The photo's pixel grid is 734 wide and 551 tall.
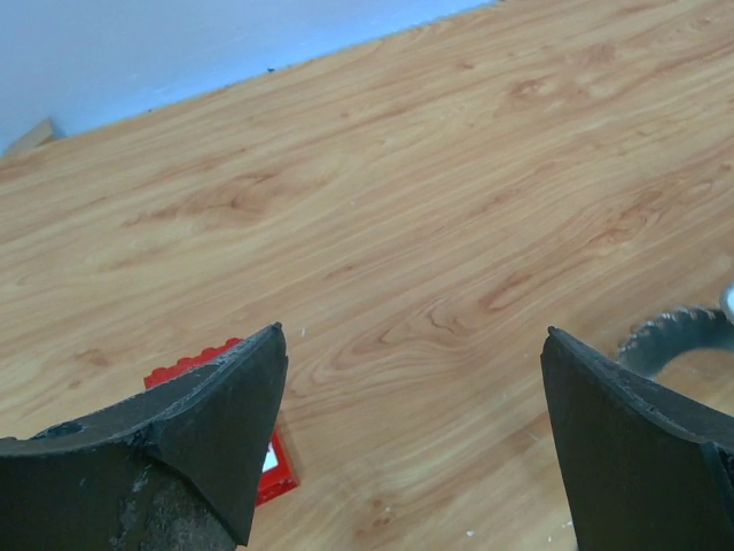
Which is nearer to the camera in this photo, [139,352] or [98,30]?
[139,352]

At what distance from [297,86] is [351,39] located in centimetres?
10.5

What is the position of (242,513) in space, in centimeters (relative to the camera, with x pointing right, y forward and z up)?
(-2.8, 11.7, -5.5)

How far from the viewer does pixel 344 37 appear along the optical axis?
567 mm

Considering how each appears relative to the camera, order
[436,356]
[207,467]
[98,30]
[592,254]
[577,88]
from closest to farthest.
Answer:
1. [207,467]
2. [436,356]
3. [592,254]
4. [98,30]
5. [577,88]

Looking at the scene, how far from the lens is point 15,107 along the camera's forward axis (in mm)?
478

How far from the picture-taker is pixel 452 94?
50.5cm

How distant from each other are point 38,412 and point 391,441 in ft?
0.770

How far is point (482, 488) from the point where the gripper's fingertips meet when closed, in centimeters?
19.9

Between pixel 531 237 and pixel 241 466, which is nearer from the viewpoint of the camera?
pixel 241 466

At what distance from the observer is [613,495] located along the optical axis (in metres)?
0.092

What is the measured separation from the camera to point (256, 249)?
0.411 m

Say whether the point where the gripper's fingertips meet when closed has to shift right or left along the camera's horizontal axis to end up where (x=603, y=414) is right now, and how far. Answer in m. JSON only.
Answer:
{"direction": "right", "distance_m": 0.034}

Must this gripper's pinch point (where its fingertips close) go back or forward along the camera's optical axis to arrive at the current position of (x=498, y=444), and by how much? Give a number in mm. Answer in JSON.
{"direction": "forward", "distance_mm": 166}

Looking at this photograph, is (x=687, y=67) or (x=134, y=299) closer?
(x=134, y=299)

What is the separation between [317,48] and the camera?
1.851 feet

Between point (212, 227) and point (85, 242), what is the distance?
101mm

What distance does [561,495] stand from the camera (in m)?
0.295

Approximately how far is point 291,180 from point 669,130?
37.1 cm

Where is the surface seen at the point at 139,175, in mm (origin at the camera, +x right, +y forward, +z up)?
(-201, 464, 89)

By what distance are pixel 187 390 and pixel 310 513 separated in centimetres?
23.7

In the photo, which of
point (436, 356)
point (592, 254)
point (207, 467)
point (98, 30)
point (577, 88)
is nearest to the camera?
point (207, 467)

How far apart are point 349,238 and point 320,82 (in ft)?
0.679

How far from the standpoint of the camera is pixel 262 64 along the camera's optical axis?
21.71 inches

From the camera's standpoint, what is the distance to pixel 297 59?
0.563 m

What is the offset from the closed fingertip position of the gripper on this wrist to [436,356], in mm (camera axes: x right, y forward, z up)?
(35, 203, -39)

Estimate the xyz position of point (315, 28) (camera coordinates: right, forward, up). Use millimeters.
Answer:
(-54, 547, 268)
